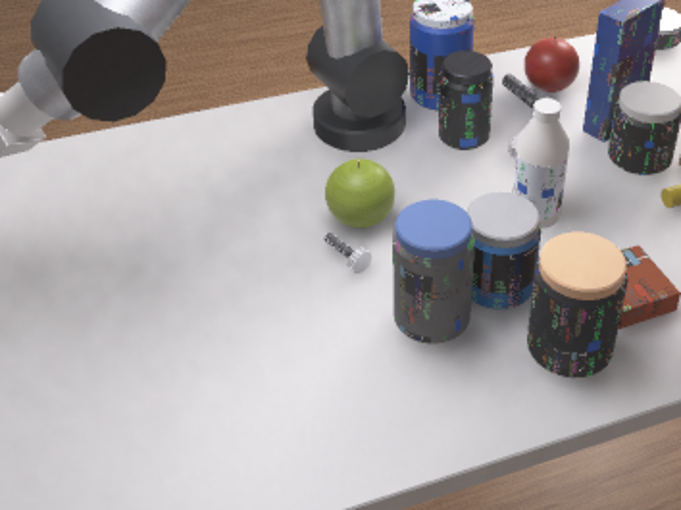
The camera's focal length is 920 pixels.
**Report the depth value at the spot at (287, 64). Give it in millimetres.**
It's 2741 mm away.

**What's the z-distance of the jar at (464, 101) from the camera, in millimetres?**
1158 mm, roughly.

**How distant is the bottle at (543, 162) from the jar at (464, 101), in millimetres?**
About 174 mm.

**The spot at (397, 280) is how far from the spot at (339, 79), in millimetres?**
Close to 333 mm.

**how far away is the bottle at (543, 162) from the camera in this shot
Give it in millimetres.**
1030 mm.

